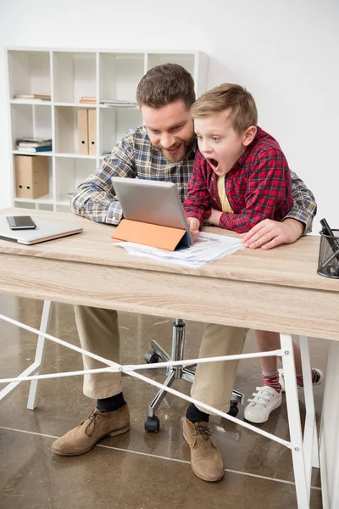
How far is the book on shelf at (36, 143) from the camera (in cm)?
378.3
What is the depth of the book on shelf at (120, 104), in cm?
350.2
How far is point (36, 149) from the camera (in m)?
3.79
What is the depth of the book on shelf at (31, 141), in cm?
386.5
